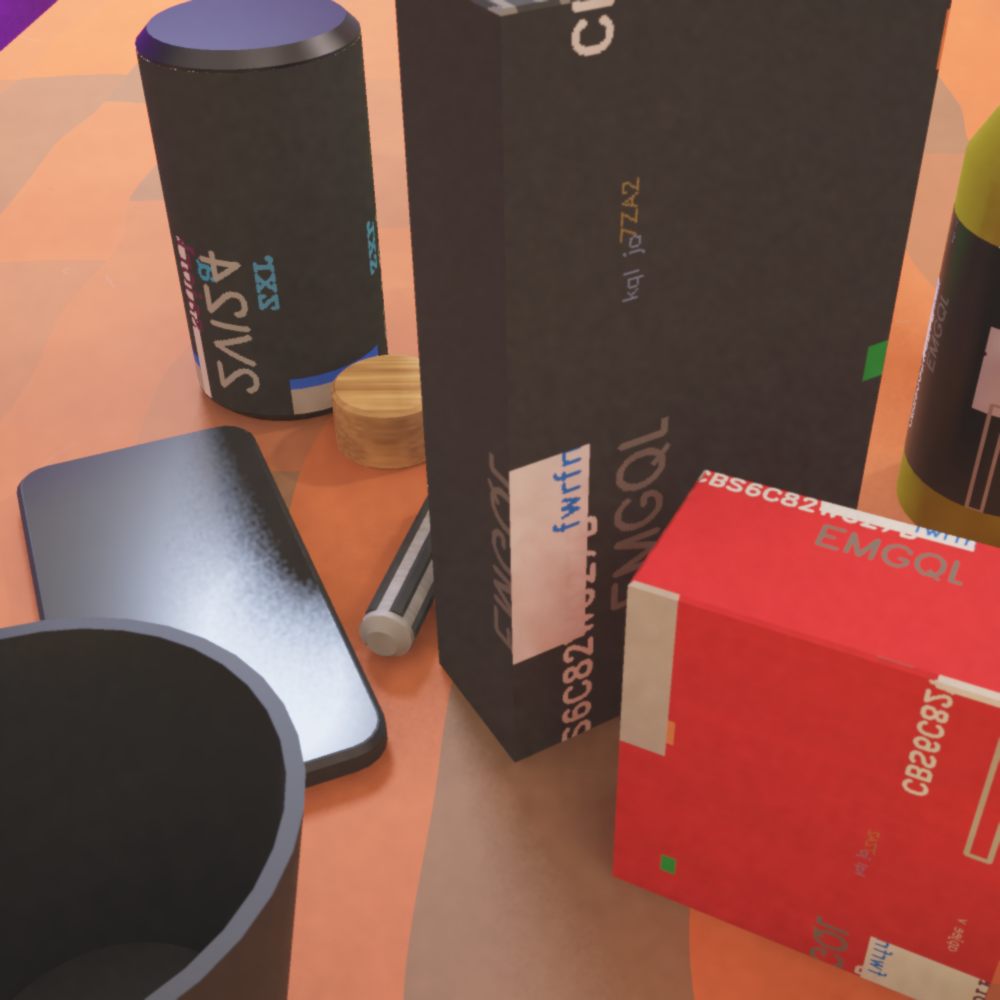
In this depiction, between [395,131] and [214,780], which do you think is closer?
[214,780]

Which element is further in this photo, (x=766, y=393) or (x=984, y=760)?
(x=766, y=393)

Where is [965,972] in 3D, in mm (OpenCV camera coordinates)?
(88, 89, 240)

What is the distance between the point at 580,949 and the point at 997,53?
620mm

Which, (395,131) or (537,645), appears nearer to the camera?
(537,645)

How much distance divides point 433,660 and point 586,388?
10.9 cm

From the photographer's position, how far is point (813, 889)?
0.247 meters

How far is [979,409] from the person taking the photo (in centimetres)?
33.7

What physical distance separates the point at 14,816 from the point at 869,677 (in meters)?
0.158

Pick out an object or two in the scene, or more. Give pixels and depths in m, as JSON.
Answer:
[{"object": "cylinder", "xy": [380, 412], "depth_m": 0.387}]

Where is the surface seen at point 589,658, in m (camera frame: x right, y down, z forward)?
(0.021, 0.037, 0.295)

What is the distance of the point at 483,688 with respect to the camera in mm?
304

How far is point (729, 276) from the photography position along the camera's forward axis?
25.3 cm

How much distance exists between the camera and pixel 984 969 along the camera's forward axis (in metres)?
0.237

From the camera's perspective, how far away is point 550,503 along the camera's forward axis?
26.1 centimetres

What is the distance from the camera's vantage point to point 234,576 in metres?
0.347

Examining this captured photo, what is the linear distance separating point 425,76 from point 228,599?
0.162 m

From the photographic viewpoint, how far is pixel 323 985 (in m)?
0.257
